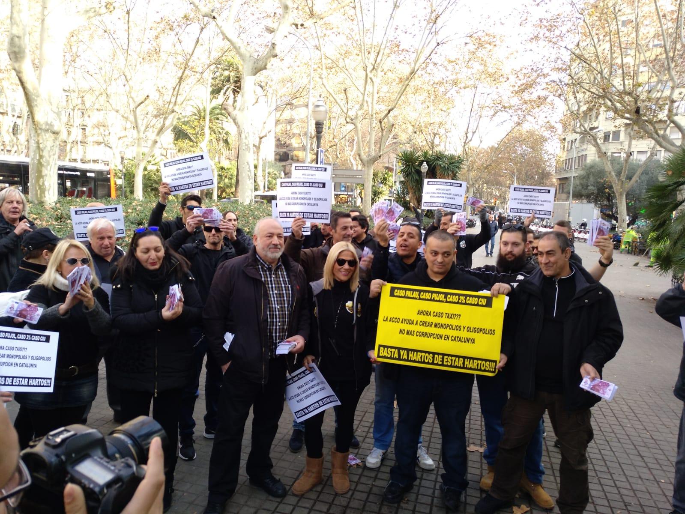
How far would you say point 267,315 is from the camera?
374cm

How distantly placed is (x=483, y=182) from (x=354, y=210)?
66242mm

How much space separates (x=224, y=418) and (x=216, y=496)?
54 centimetres

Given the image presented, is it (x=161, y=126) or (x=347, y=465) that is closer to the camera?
(x=347, y=465)

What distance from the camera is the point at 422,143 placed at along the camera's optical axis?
137 feet

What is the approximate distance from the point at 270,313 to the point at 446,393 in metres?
1.43

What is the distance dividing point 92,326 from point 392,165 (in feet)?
251

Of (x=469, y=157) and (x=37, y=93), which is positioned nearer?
(x=37, y=93)

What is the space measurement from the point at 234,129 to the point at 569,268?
5629cm

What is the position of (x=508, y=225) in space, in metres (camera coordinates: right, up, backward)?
(1.55, 0.30, -4.80)

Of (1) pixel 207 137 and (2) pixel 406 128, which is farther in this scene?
(2) pixel 406 128

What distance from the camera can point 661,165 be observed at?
10.0m

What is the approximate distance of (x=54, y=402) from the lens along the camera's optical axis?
3.41 metres

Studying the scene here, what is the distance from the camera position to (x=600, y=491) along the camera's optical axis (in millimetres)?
4207

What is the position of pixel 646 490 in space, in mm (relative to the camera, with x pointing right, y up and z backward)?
(2509, -1927, -4238)

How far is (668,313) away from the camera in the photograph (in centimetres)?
356

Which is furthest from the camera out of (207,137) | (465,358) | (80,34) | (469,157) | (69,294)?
(469,157)

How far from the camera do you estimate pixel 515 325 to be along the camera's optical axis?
3805mm

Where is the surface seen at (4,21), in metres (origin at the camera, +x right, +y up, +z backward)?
(-13.82, 9.63, -20.95)

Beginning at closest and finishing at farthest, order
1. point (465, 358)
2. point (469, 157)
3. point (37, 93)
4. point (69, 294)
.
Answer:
1. point (69, 294)
2. point (465, 358)
3. point (37, 93)
4. point (469, 157)

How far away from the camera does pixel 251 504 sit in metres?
3.79

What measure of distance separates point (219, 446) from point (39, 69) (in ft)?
37.2

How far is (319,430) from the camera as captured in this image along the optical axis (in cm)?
405
